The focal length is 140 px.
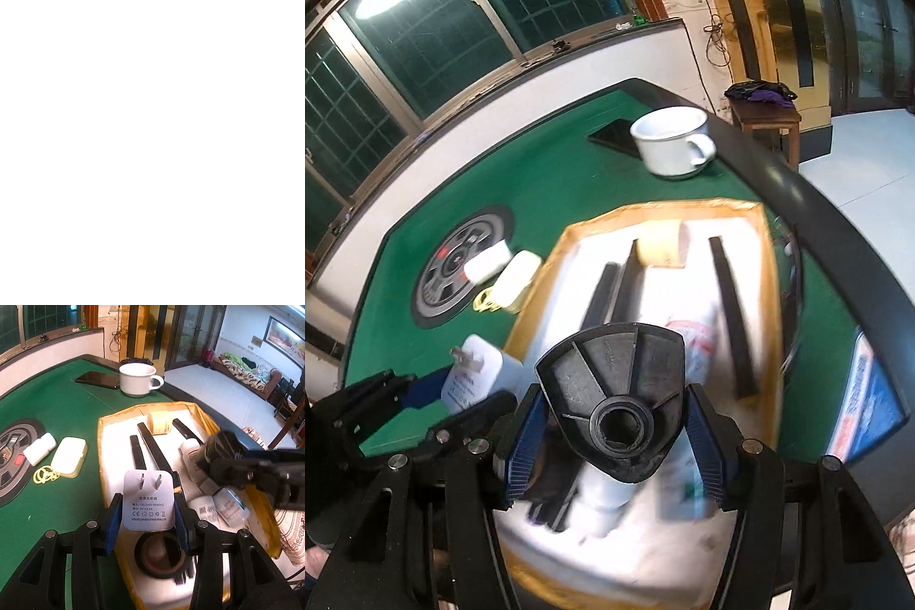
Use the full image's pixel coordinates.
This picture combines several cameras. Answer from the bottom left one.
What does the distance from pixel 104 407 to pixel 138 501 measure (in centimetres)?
26.5

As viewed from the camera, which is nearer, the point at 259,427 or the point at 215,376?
the point at 259,427

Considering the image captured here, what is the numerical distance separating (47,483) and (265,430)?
2710 millimetres

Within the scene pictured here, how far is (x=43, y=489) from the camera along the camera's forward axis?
0.583 ft

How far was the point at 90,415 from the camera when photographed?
0.284 m

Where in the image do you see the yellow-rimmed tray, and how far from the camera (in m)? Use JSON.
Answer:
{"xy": [107, 455], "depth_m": 0.219}

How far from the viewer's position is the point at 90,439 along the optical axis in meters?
0.247

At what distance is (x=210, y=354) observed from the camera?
3.034m

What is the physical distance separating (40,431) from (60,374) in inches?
13.27

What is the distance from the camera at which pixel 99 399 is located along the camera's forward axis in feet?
1.055

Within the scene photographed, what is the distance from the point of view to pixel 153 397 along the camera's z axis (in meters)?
0.346

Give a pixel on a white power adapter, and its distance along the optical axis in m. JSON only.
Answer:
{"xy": [148, 501], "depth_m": 0.106}

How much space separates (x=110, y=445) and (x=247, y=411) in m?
2.681

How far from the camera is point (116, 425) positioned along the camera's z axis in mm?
250

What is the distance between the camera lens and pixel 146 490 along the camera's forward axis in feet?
0.359

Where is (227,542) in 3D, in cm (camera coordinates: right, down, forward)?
(4.4, 4.9, 6.5)

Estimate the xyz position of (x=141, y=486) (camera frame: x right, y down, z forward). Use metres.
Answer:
(-0.008, 0.022, 0.108)

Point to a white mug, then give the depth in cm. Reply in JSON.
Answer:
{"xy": [139, 379], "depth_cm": 29.3}

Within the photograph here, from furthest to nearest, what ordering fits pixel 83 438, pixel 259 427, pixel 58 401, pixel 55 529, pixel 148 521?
1. pixel 259 427
2. pixel 58 401
3. pixel 83 438
4. pixel 55 529
5. pixel 148 521

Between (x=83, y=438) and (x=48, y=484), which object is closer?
(x=48, y=484)
